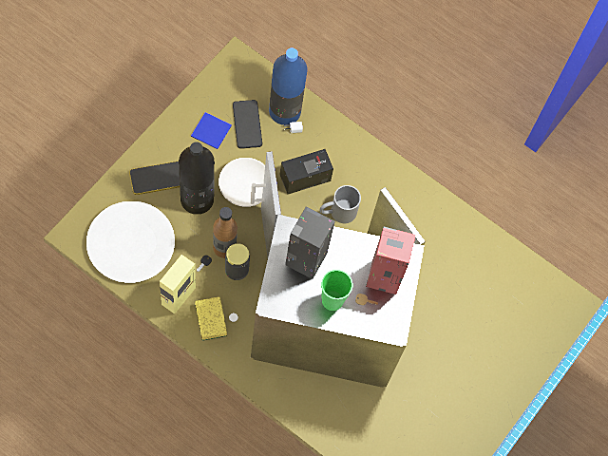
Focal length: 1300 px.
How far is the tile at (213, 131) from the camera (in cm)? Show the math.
True size ≈ 7.8 cm
Edges: (199, 124), (224, 137)
Size in pixels = √((224 - 199)² + (137 - 124)²) = 28 px
Depth = focal length × true size / size in pixels = 1300 × 7.8 / 28 = 362.1 cm
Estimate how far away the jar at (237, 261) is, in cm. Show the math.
True size ≈ 5.9 cm
Edges: (225, 261), (249, 261)
Size in pixels = 249 - 225 = 24 px
Depth = focal length × true size / size in pixels = 1300 × 5.9 / 24 = 319.6 cm
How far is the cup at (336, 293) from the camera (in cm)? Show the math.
True size ≈ 8.9 cm
Edges: (336, 270), (336, 309)
Size in pixels = 309 - 270 = 39 px
Depth = focal length × true size / size in pixels = 1300 × 8.9 / 39 = 296.7 cm
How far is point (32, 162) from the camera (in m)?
4.15
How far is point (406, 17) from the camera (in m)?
4.46
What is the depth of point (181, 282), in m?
3.15
